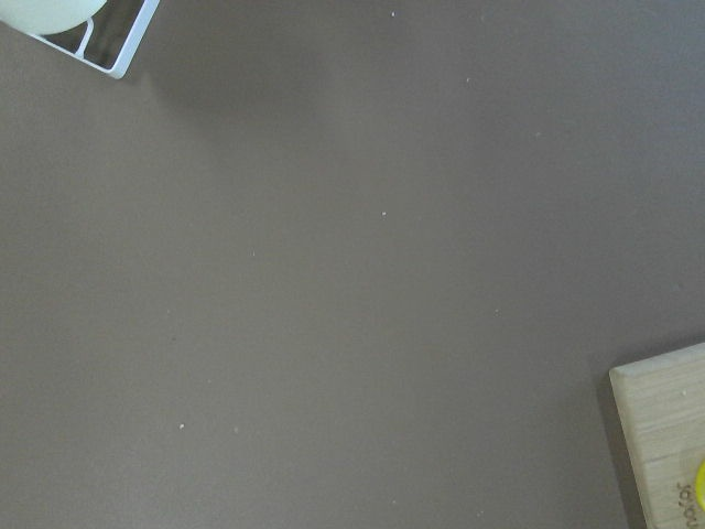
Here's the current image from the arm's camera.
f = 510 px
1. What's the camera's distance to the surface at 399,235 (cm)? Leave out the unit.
34.6
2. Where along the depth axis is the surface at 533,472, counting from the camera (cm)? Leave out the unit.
35.4
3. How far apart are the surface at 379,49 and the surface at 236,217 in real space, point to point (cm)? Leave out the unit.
14.8
